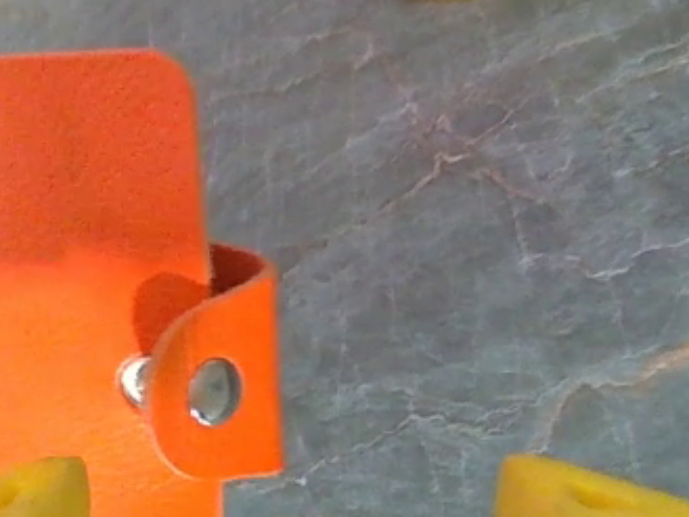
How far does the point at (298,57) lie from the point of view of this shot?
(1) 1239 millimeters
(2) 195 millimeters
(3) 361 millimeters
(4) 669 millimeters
(3) 361 millimeters
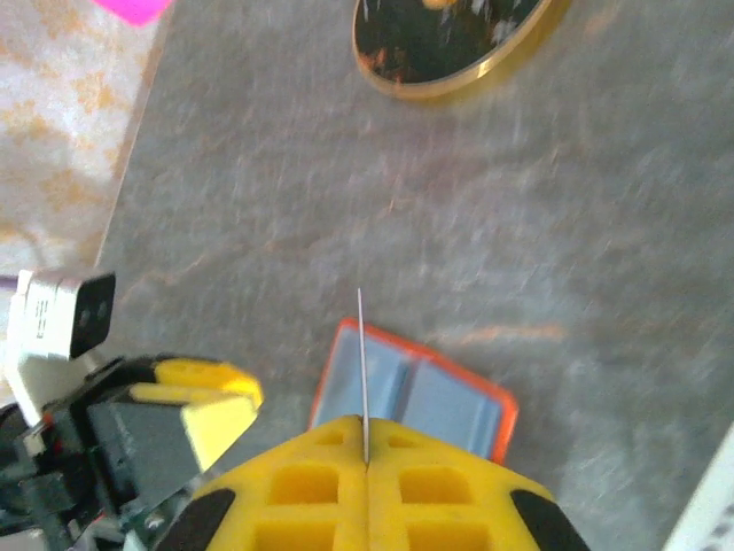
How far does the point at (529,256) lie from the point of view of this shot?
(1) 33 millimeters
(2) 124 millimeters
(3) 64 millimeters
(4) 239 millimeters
(4) 239 millimeters
